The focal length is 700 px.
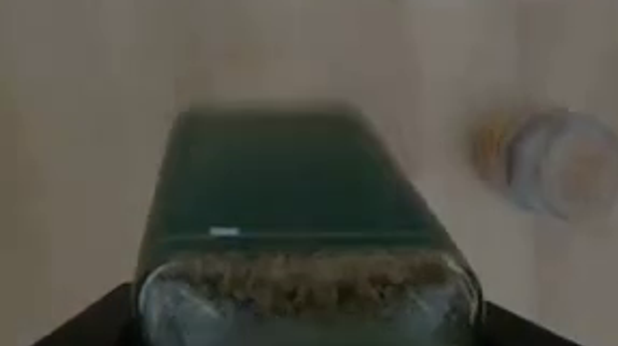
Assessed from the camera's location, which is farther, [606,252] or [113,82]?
[606,252]

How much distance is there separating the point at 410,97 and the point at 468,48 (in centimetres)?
3.1

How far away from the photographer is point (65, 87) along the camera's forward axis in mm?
291

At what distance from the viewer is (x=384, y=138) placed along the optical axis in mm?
307

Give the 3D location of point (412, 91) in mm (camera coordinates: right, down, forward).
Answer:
(43, -35, 306)

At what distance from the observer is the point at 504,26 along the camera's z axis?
0.305 meters

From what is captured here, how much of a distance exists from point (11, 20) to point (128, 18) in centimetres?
5.0

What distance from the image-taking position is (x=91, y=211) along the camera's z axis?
301mm

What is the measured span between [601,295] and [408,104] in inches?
4.93

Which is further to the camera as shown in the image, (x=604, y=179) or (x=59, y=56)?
(x=59, y=56)

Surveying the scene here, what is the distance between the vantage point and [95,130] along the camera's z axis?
0.969ft

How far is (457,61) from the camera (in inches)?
12.02

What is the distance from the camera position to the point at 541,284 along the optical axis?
0.325 meters

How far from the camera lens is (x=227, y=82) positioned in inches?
11.72

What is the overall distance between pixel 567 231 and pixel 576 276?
0.022 metres

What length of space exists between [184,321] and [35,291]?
25.1cm

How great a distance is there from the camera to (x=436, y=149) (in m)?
0.310

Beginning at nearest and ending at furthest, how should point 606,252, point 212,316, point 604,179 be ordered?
1. point 212,316
2. point 604,179
3. point 606,252

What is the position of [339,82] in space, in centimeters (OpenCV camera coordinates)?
(1.2, -3.8, 30.2)

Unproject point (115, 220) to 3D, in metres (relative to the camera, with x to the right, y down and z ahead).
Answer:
(-0.086, 0.021, 0.302)

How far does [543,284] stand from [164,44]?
0.652 feet

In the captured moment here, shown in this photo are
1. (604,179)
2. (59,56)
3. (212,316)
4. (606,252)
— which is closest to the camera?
(212,316)
